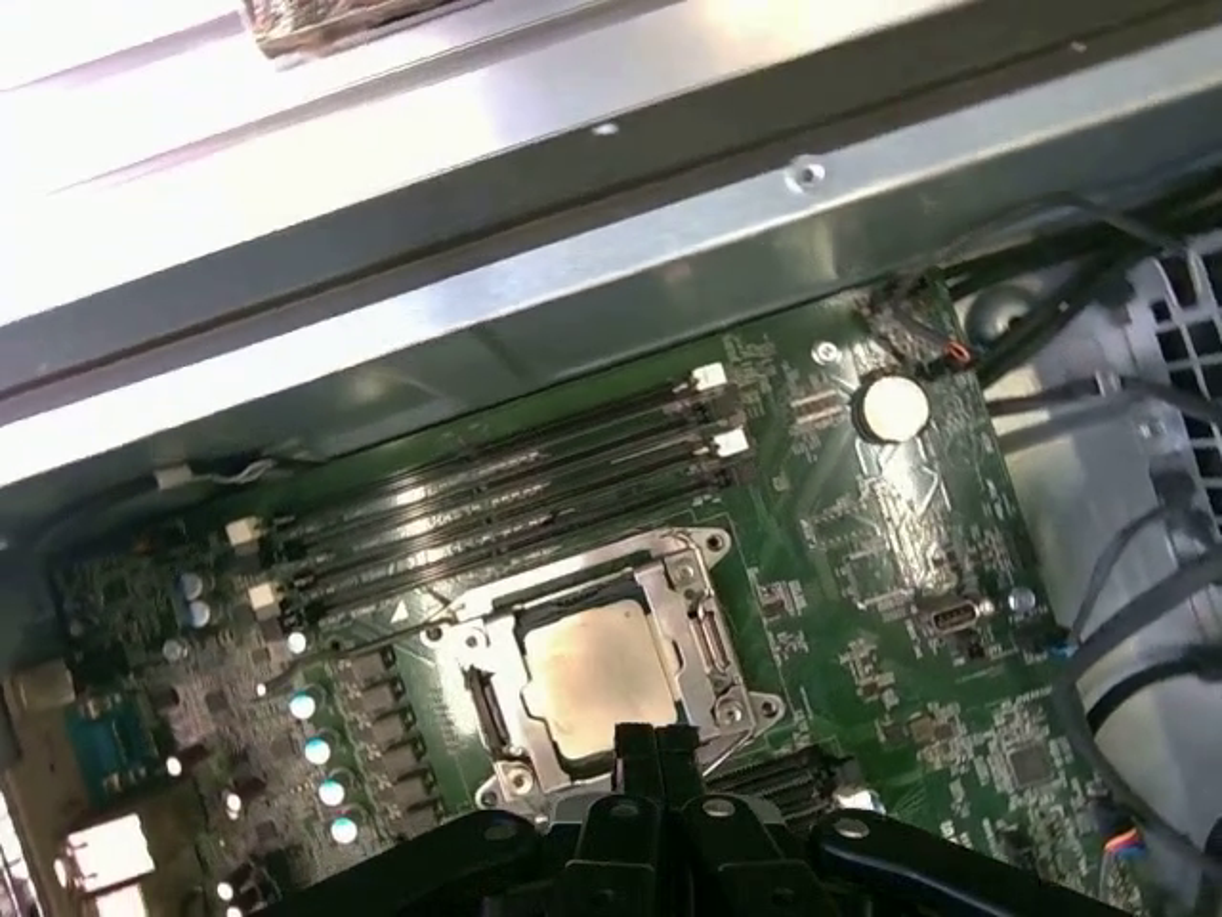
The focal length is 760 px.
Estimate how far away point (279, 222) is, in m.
0.26
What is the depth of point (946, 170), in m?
0.09
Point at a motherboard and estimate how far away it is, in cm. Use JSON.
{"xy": [749, 533], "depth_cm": 24.1}
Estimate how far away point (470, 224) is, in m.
0.09
